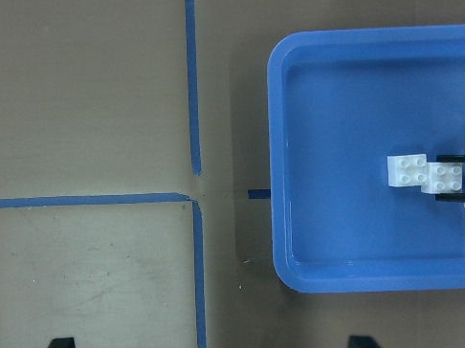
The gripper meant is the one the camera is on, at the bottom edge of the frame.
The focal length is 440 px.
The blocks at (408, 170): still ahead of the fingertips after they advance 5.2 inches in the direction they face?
yes
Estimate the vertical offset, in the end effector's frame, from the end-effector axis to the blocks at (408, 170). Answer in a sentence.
You'd move 1.4 inches up.
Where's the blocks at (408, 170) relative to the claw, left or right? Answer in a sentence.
I'd say right.
